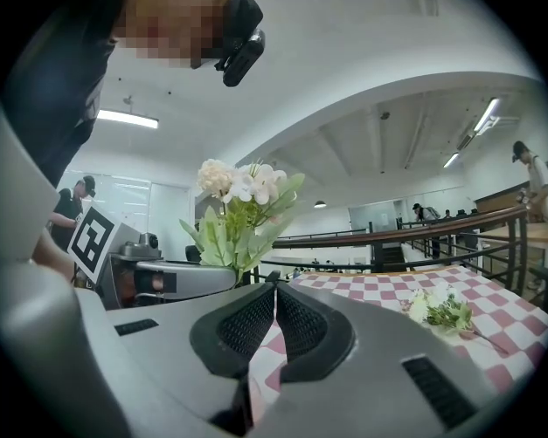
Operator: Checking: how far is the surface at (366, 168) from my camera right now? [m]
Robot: Maybe 4.163 meters.
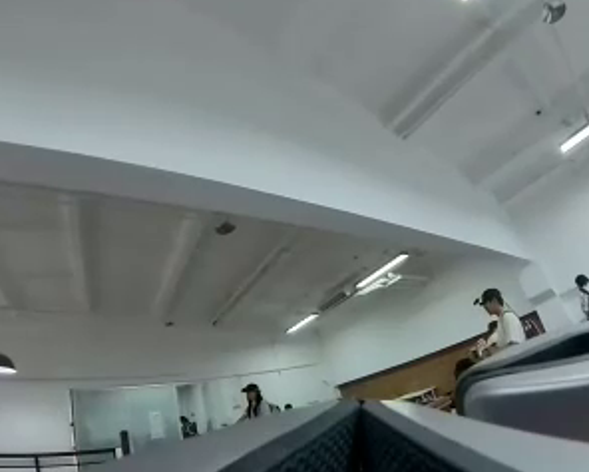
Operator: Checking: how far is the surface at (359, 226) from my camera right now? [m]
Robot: Maybe 2.066 meters.
